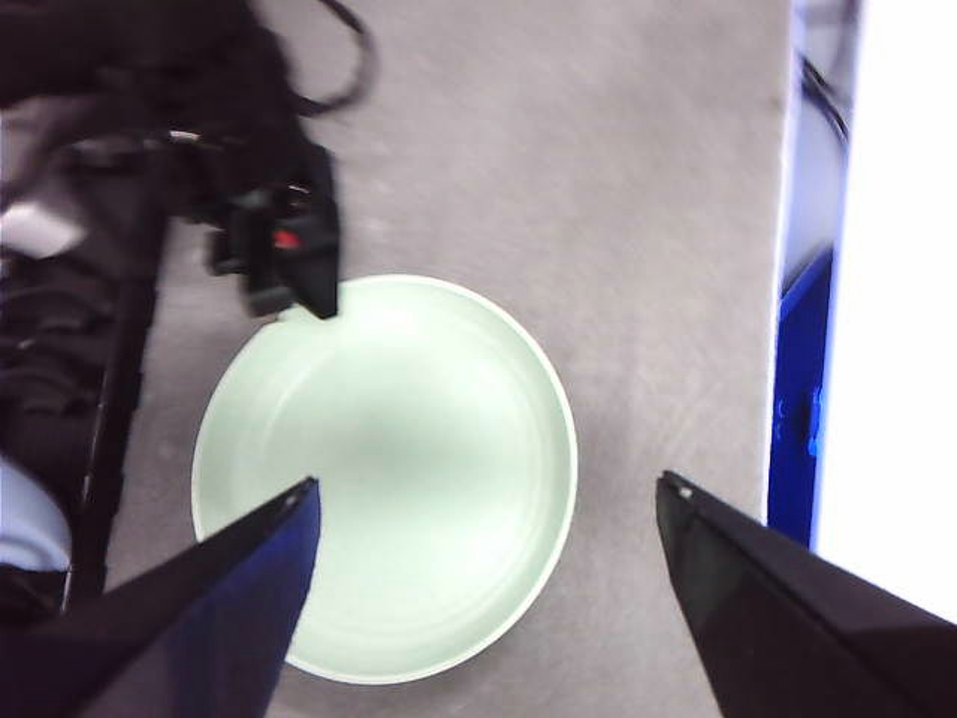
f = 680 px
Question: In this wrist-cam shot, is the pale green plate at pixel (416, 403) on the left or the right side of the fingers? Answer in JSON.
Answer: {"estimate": "left"}

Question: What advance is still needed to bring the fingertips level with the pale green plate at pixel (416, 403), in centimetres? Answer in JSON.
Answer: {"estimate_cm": 21.4}

